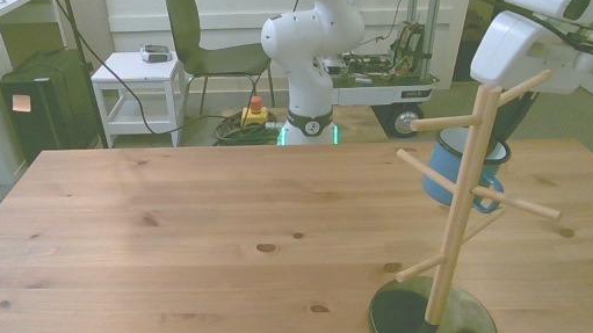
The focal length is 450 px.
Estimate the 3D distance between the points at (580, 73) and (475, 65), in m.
0.178
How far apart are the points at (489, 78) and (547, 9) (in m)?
0.079
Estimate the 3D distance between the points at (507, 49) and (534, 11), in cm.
4.2
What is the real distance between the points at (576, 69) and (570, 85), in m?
0.023
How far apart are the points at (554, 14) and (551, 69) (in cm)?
10.0
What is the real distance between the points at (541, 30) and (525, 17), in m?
0.020
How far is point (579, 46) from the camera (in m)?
0.525
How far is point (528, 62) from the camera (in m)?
0.485
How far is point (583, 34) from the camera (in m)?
0.484
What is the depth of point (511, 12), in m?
0.468
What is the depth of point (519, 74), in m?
0.490
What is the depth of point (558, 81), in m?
0.542
